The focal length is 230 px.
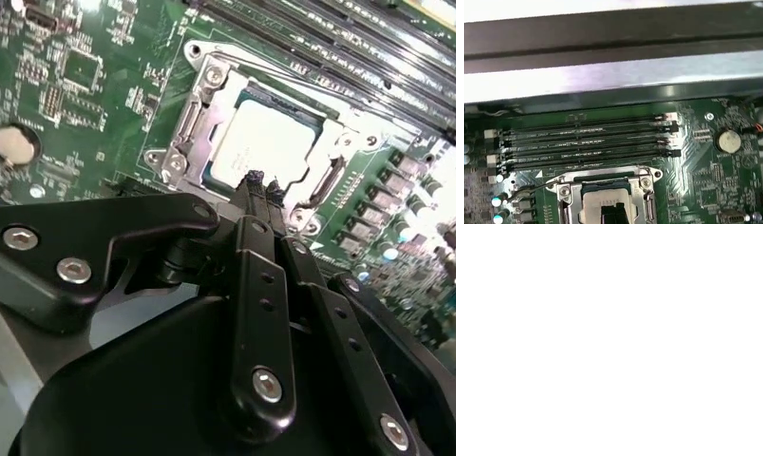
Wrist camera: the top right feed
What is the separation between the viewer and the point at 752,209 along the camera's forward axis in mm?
211

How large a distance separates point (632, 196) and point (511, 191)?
0.342ft

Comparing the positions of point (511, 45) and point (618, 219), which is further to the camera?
point (618, 219)

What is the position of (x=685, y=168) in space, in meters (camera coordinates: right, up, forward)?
(0.064, -0.051, 0.207)

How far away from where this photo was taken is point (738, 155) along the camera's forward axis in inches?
8.40

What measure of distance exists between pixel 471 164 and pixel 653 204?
16.0cm

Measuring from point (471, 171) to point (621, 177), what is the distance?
0.129 metres

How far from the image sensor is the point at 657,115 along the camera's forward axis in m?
0.205

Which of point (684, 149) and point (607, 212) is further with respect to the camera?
point (684, 149)

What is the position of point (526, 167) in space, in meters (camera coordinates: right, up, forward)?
(-0.075, -0.048, 0.193)

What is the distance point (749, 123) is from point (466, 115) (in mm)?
239

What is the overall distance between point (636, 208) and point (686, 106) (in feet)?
0.326

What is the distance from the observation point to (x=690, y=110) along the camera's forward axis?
8.33 inches

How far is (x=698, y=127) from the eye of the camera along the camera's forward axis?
211mm

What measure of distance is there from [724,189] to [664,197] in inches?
2.20

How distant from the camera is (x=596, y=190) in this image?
0.628ft

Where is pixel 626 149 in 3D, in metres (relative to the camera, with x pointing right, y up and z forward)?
(0.011, -0.032, 0.201)

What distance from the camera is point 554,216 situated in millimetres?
192

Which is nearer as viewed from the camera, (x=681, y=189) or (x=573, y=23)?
(x=573, y=23)

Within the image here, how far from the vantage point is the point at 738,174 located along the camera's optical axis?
212mm

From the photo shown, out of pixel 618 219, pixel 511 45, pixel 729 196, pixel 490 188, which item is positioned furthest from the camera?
pixel 729 196

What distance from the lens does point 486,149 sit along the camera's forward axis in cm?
17.6

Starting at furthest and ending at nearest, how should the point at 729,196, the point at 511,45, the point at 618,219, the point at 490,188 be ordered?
the point at 729,196, the point at 490,188, the point at 618,219, the point at 511,45
